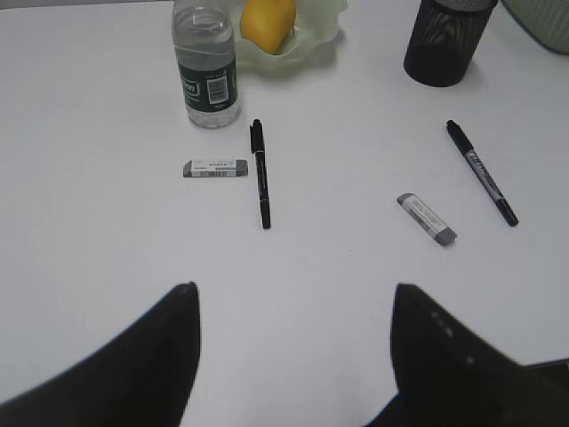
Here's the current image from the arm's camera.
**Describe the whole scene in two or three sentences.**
Two dark pens and two small white and grey blocks, which look like erasers, are spread out on a white tabletop. Along the top edge are a clear bottle with a dark label, something yellow in a pale wrapping or bowl, a black cylindrical container and part of a greenish object. Two dark, blurry gripper fingers reach in from the bottom.

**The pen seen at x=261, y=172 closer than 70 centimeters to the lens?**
yes

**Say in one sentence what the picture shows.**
The picture shows a gripper's view of a white table with pens, small eraser-like blocks, a clear bottle and a few other items near the far edge.

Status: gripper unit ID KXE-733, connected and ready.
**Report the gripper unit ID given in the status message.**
KXE-733

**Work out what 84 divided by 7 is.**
84 divided by 7 is 12.

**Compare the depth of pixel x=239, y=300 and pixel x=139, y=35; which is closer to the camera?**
pixel x=239, y=300

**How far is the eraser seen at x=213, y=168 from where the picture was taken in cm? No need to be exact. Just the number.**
44

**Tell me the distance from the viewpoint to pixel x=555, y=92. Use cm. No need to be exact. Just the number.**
55

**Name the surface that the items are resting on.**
A white tabletop

